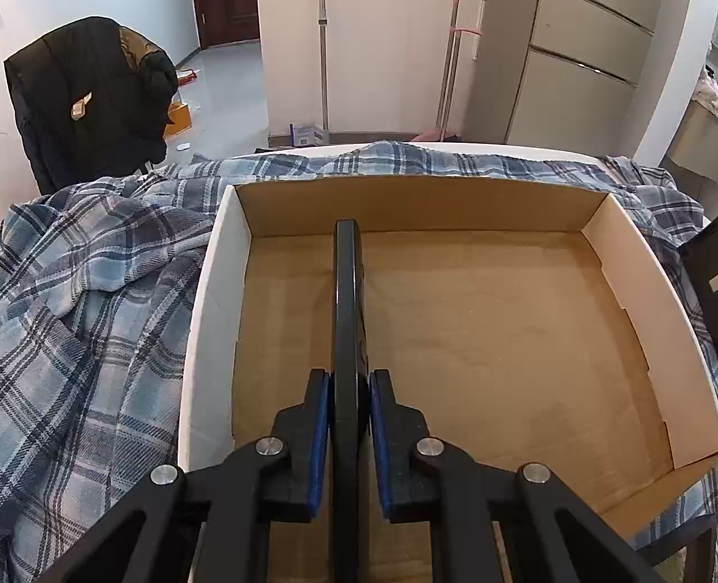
How much distance separates the camera from the thin black slab seen at (347, 316)?
12.6 centimeters
What's the camera depth reading for the surface at (290, 397)?
14.1 centimeters
Which is further into the scene, the surface at (98, 430) or the open cardboard box seen at (463, 203)?
The open cardboard box seen at (463, 203)
Let me know how far beyond the surface at (202, 325) the surface at (439, 127) sits along the viewing direction.
120.6 centimeters
From the camera, how far is the surface at (379, 295)?
17.3 centimeters
